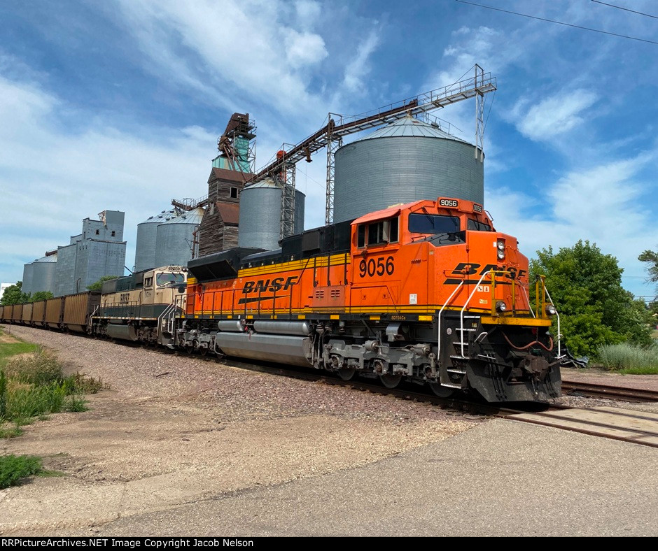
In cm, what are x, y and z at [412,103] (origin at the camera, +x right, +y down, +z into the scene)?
(573, -1178, 3419)

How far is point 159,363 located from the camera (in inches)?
625

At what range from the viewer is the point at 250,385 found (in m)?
11.3

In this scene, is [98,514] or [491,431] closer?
[98,514]

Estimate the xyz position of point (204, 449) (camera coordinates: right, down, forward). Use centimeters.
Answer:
(-145, 203, 580)

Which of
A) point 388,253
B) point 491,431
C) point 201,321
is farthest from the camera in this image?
point 201,321

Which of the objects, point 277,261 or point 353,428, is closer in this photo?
point 353,428

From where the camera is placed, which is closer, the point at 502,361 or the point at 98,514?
the point at 98,514

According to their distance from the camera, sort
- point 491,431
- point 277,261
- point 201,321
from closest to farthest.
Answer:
point 491,431
point 277,261
point 201,321

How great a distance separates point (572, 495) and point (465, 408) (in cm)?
425

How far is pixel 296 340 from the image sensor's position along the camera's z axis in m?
12.4

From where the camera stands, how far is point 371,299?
10.2 meters

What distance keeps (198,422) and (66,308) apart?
33484mm

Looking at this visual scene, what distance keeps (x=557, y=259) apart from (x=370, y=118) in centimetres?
2071

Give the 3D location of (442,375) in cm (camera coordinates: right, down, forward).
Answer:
(188, 166, 829)

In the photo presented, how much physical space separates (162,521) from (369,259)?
7.36 metres

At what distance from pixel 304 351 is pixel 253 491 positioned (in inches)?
307

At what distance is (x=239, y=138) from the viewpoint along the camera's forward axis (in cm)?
5816

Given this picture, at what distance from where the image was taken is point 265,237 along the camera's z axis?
4341 centimetres

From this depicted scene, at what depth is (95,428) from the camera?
6934mm

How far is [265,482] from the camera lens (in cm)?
461

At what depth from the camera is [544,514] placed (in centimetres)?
376

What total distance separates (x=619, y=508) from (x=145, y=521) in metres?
3.59
